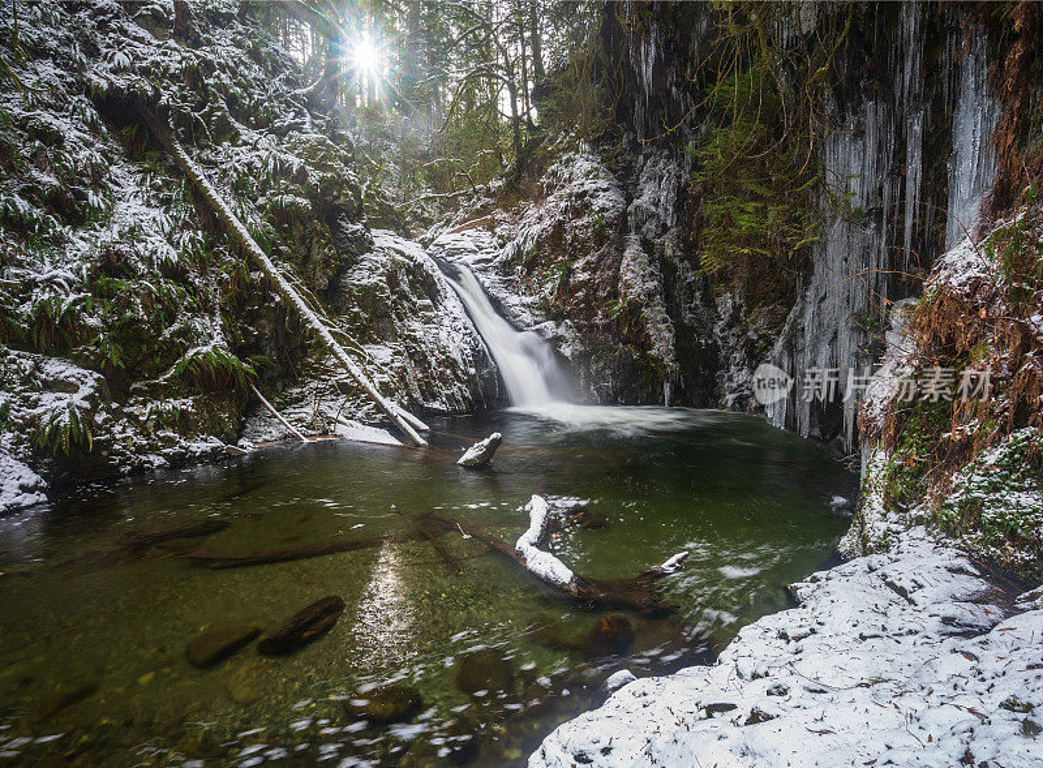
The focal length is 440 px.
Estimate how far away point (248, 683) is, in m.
2.37
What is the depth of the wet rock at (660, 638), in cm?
261.5
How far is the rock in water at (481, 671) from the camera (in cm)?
239.3
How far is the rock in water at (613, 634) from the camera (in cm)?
264.5
